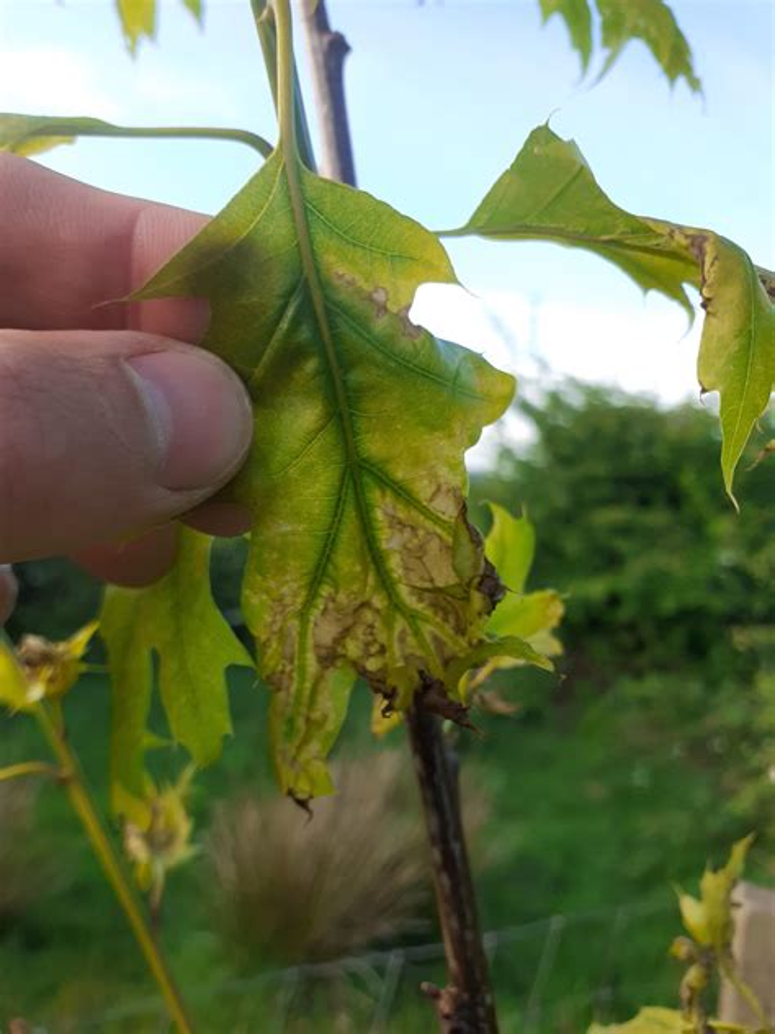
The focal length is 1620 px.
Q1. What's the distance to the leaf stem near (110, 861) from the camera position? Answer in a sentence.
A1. The leaf stem near (110, 861) sits 28.8 centimetres from the camera.

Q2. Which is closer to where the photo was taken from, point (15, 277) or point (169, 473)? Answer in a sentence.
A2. Of point (15, 277) and point (169, 473), nearest the camera position is point (169, 473).

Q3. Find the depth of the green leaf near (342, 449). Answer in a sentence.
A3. The depth of the green leaf near (342, 449) is 21.5 centimetres.

